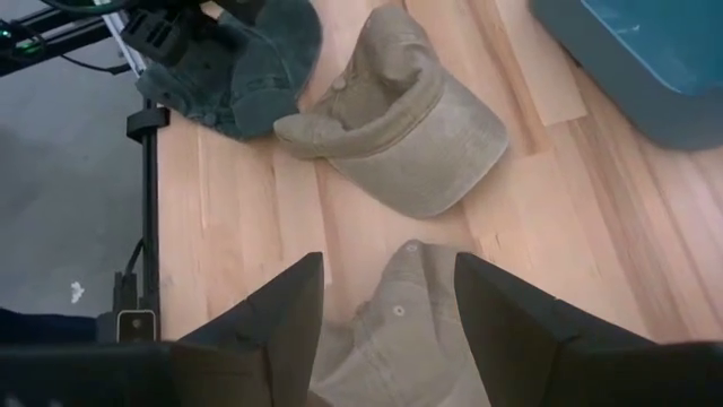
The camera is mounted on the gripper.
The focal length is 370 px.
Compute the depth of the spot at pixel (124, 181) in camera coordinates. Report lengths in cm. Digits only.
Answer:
153.2
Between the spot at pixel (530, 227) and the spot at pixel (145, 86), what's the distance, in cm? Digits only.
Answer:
45.2
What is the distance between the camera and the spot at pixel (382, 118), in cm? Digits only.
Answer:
32.4
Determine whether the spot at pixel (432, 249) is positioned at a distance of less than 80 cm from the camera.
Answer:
Yes
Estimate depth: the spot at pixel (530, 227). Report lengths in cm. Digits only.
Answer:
33.0
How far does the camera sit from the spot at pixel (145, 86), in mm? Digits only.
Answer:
432
